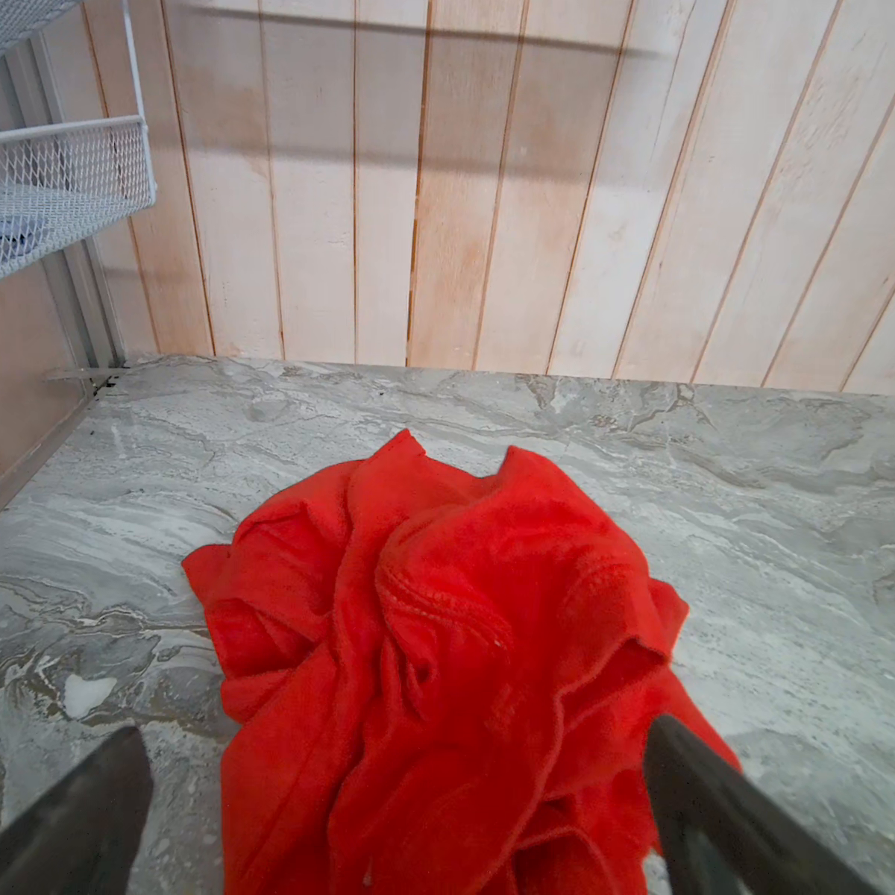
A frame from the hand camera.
How far ahead, along the approach direction, is the red cloth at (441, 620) from the gripper fingers, in cm?
5.8

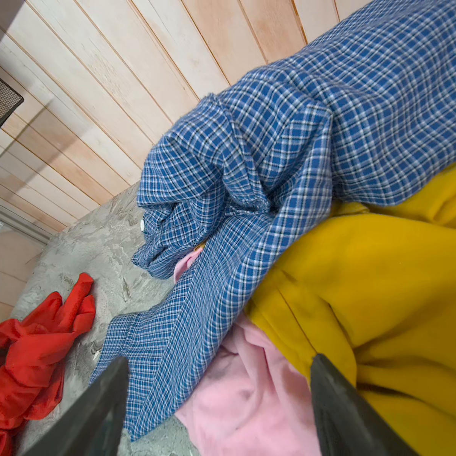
How far ahead, along the approach direction, is the yellow cloth at (445, 296) from the gripper fingers, in cm?
2.6

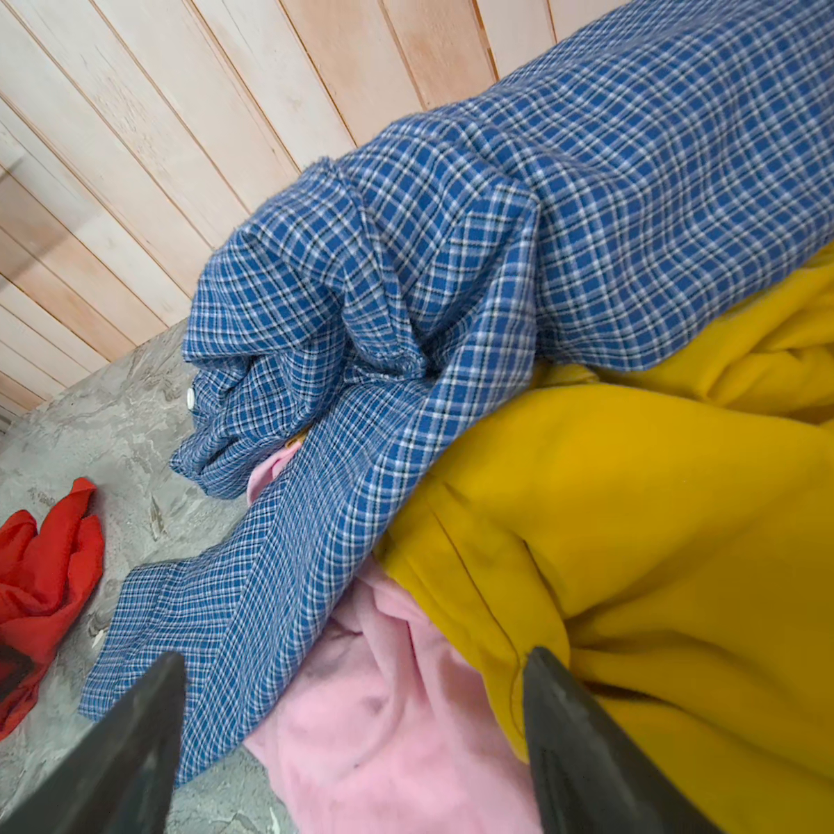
How far ahead, along the approach direction, is the yellow cloth at (798, 577) from the gripper fingers, in cm?
2.1

